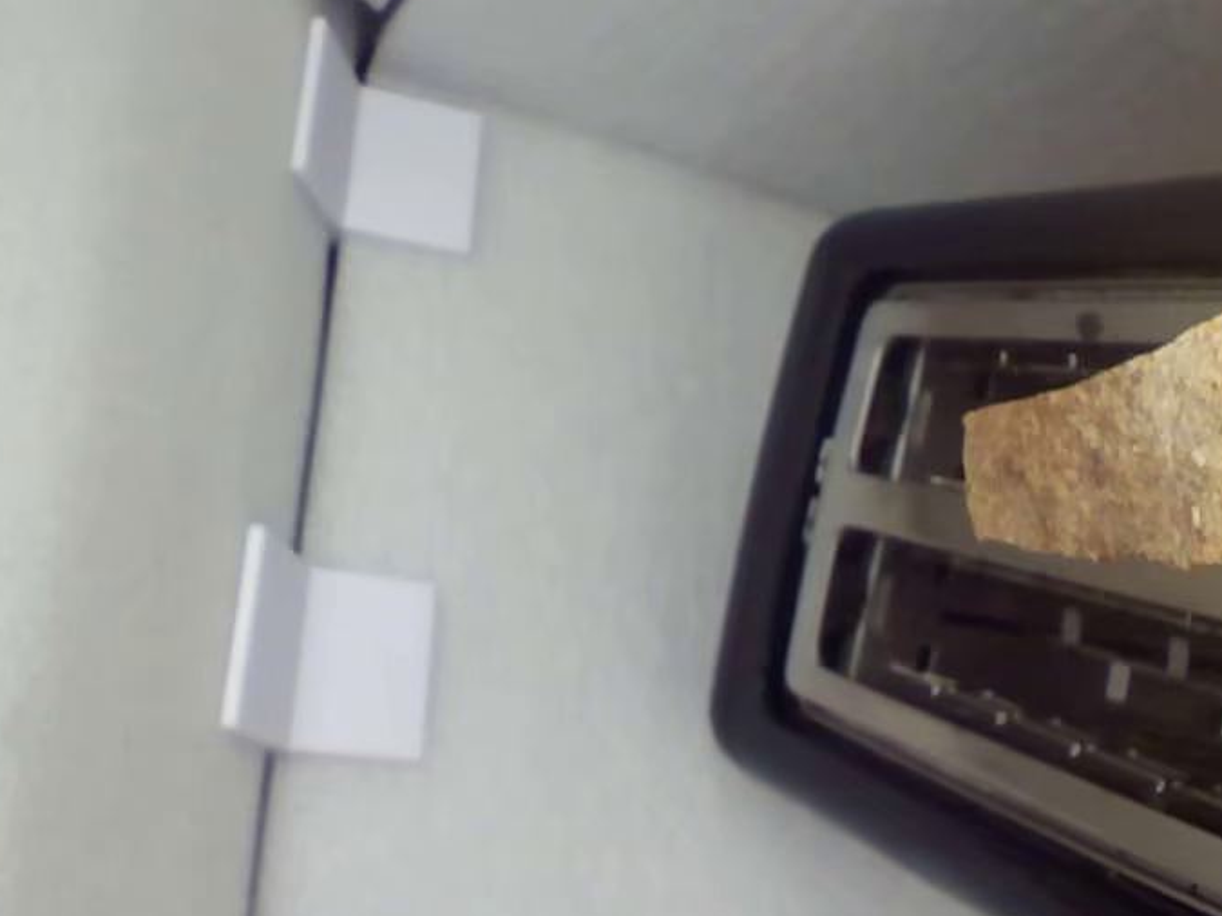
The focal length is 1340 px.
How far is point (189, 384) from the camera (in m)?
0.460
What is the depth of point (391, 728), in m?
0.521
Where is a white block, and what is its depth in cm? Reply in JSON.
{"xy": [330, 638], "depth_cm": 51.6}
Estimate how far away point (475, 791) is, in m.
0.533
